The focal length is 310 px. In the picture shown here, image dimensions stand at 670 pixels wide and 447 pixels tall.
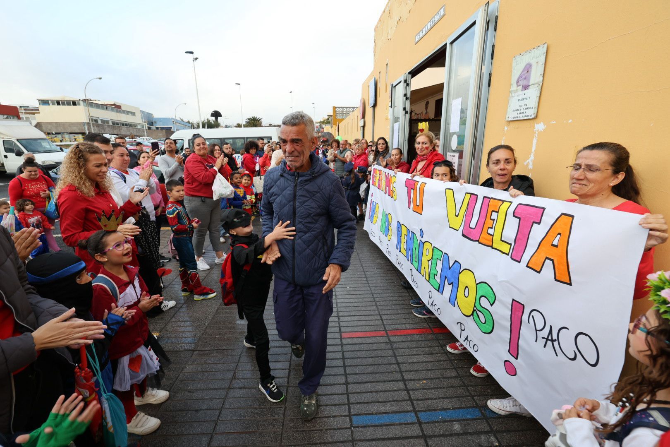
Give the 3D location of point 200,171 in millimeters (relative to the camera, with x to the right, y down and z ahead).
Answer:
(-1953, -759, 4500)

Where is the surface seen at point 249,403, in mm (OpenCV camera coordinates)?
(-665, 1395, 2402)

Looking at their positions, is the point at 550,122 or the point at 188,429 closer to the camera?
the point at 188,429

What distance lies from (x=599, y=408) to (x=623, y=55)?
7.04ft

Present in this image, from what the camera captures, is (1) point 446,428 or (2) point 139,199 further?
(2) point 139,199

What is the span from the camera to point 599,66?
2219mm

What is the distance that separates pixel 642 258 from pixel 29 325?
3.03 meters

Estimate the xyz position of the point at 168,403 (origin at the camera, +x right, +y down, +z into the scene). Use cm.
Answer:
(-130, 140, 242)

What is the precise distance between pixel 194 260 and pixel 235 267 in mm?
1892

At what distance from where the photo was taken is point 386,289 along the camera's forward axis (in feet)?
14.2

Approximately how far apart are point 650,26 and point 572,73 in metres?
0.62

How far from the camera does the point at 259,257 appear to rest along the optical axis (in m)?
2.43

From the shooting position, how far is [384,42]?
32.1 feet

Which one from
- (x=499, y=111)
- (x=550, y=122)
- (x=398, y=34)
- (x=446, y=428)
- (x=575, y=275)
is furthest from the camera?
(x=398, y=34)

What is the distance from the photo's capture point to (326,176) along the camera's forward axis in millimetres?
2229

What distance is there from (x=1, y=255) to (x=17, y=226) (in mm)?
4304

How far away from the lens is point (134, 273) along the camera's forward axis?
228 centimetres

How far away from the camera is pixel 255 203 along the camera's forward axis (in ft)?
27.9

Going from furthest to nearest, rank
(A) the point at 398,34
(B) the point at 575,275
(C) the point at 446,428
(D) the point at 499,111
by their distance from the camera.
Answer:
1. (A) the point at 398,34
2. (D) the point at 499,111
3. (C) the point at 446,428
4. (B) the point at 575,275

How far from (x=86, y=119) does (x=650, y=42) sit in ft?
219

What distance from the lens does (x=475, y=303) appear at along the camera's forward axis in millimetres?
2477

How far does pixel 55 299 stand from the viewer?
5.60ft

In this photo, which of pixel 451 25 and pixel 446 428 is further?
pixel 451 25
